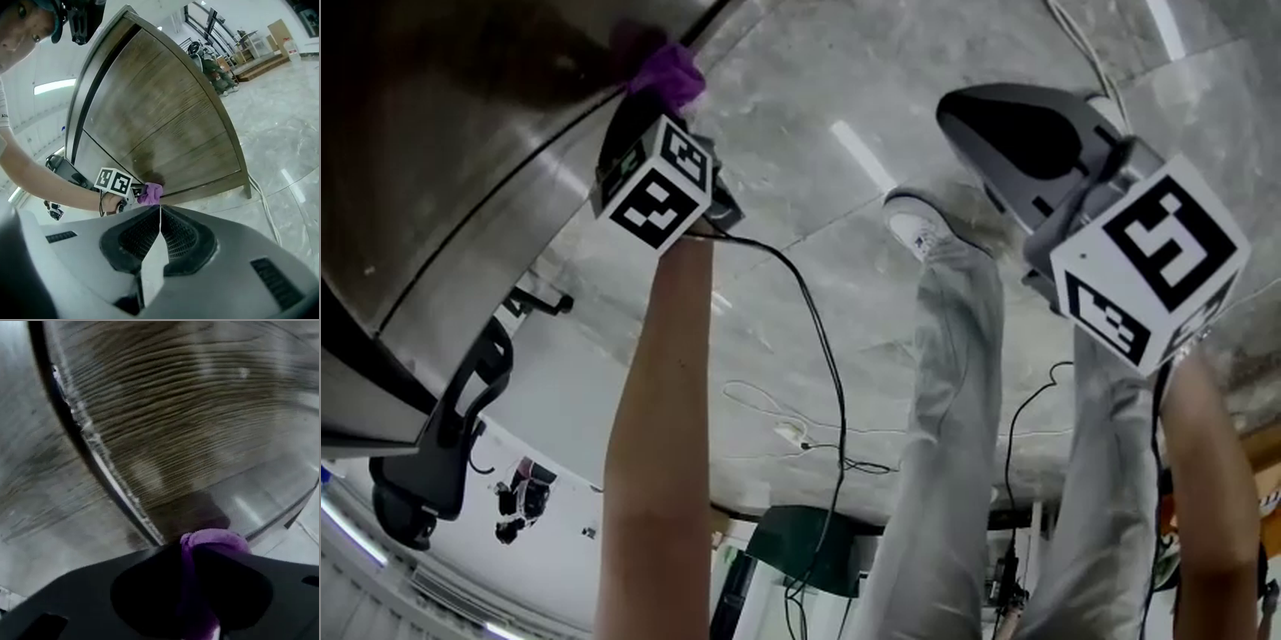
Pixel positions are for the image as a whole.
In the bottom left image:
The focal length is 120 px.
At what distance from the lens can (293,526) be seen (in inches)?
10.31

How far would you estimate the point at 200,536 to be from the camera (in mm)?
101

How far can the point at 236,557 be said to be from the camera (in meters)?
0.058

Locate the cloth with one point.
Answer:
(199, 614)

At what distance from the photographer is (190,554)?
0.096 m

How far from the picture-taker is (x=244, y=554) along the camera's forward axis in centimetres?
5.8
